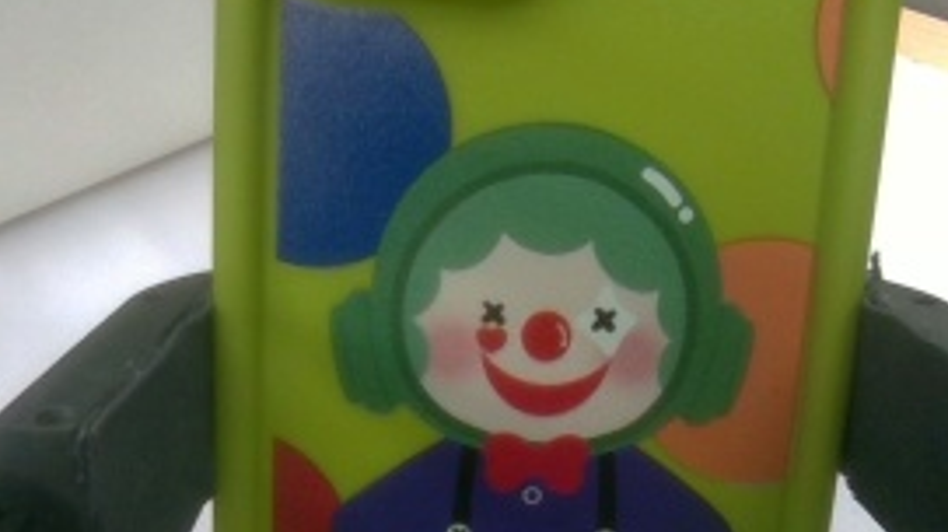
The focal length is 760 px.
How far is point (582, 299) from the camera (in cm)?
8.0
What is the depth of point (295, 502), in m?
0.086
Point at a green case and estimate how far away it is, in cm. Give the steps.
Location: (554, 99)
Opposite edges: (215, 259), (862, 259)
Apparent size = 862 − 215 = 647 px
Physical size ≈ 6.8 cm
Distance from the camera = focal length × physical size ÷ apparent size = 760 × 6.8 ÷ 647 = 8.0 cm
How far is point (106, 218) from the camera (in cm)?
28.3
